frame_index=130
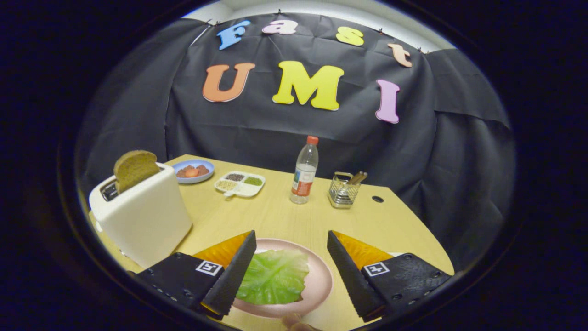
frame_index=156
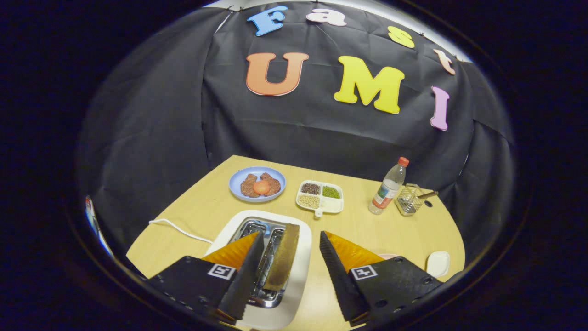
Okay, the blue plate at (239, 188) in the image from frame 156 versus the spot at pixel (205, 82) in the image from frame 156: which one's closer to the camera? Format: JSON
{"answer": "blue plate at (239, 188) in the image from frame 156"}
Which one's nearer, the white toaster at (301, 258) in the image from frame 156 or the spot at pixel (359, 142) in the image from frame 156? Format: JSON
{"answer": "white toaster at (301, 258) in the image from frame 156"}
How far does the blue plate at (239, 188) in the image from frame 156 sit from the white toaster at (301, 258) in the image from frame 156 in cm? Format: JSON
{"answer_cm": 39.5}
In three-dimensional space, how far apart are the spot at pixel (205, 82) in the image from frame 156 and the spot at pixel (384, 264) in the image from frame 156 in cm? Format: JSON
{"answer_cm": 97.9}
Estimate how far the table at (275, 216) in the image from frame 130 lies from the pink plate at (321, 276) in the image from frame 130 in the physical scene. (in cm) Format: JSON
{"answer_cm": 22.6}
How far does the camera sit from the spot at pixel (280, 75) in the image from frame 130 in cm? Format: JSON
{"answer_cm": 65.1}
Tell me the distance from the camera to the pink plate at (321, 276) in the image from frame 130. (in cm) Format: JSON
{"answer_cm": 18.1}
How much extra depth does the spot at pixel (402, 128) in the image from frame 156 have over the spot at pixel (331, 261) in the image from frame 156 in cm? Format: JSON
{"answer_cm": 53.3}
